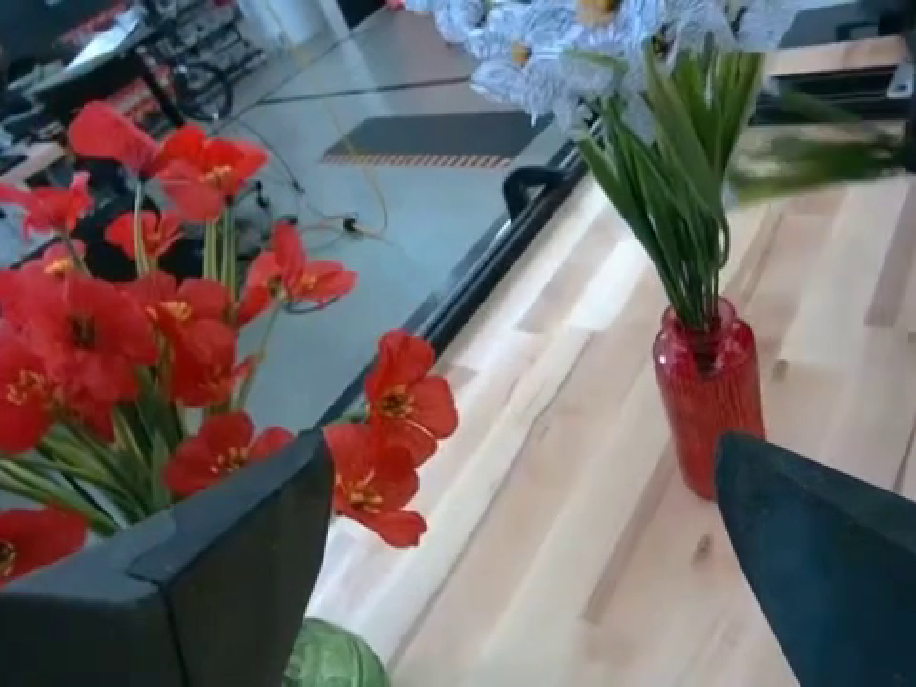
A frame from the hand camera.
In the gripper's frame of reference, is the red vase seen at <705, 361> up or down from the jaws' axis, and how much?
55 millimetres down
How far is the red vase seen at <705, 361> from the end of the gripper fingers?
225 millimetres
